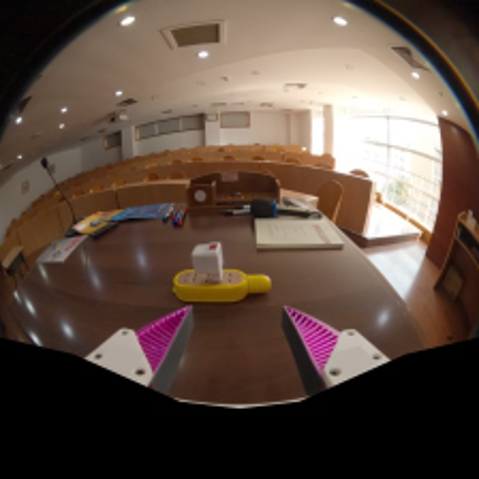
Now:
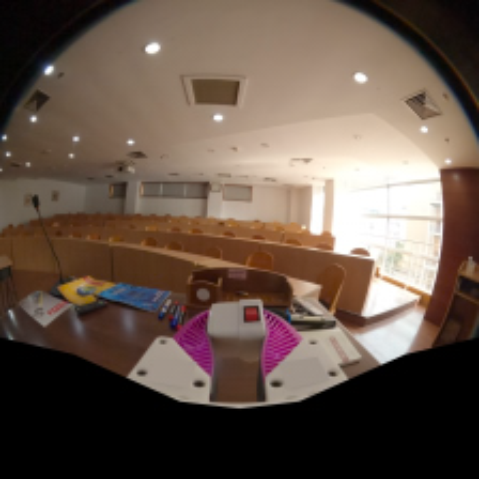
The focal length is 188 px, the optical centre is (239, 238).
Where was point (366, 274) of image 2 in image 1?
[365, 194]
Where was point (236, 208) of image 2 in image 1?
[234, 134]
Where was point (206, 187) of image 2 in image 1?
[202, 117]
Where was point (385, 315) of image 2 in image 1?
[387, 241]
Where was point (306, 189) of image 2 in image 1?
[305, 113]
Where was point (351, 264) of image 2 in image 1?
[349, 182]
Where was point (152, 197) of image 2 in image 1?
[149, 138]
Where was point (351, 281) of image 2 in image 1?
[351, 199]
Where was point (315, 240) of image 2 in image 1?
[315, 160]
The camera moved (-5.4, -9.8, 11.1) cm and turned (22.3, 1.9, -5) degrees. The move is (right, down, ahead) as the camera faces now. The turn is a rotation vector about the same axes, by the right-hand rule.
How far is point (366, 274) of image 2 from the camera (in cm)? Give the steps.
Same point in image 1: (365, 194)
Lens distortion: too large to triangulate
Estimated depth ~ 202.2 cm
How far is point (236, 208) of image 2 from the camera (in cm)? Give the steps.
Same point in image 1: (234, 134)
Lens distortion: too large to triangulate
Estimated depth ~ 721.6 cm
